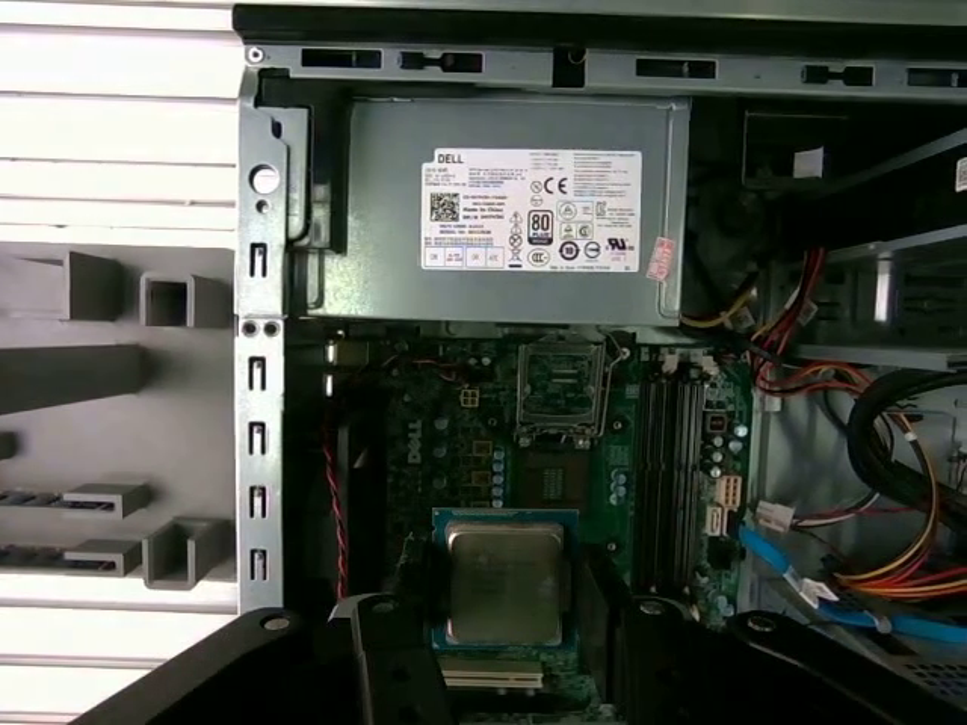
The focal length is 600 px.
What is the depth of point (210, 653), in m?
0.089
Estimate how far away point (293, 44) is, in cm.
19.9
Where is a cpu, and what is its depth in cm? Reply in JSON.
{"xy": [506, 582], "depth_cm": 15.5}
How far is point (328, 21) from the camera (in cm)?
19.5
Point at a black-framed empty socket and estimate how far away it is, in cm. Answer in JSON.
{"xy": [562, 384], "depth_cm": 35.8}
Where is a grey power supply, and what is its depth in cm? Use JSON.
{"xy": [515, 195], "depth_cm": 21.2}
